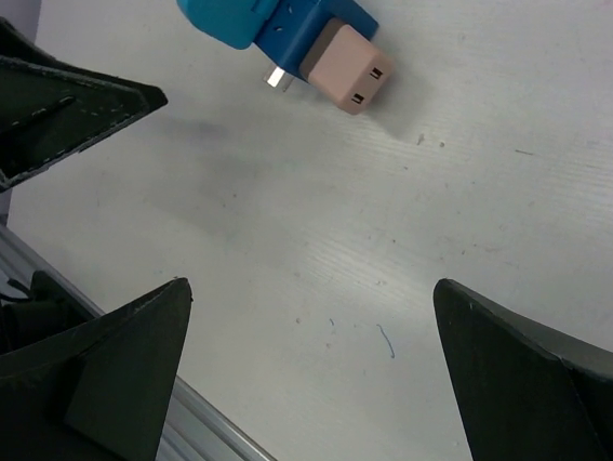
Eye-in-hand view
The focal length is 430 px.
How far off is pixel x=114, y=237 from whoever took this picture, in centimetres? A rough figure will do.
Pixel x=114, y=237 sits about 49 cm away.
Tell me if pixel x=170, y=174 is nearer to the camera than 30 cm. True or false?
false
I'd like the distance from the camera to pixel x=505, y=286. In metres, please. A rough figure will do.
I'd estimate 0.24 m.
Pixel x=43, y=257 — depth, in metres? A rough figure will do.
I'd estimate 0.60 m.
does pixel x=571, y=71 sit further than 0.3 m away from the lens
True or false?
false
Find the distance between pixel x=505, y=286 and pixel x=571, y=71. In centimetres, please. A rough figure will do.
roughly 12 cm
